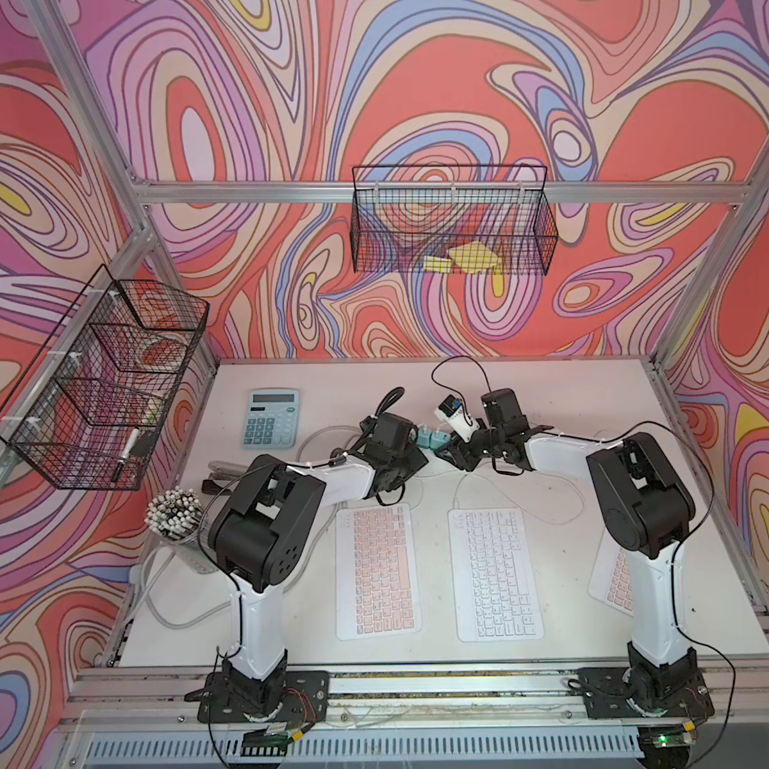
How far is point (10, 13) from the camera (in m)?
0.658
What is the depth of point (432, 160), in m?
0.898
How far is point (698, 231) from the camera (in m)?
0.996
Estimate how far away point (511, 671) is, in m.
0.782
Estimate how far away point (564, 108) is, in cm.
83.3
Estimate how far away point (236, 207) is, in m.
0.958
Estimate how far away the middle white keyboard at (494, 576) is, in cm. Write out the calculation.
Edge pixels: (453, 580), (534, 572)
True size ~ 15.3 cm
Size in the image = sqrt((534 - 453)**2 + (580 - 572)**2) = 81 px
Focal length ~ 470 px
Depth = focal length * true size / size in the image = 470 * 15.3 / 81 = 88.8 cm
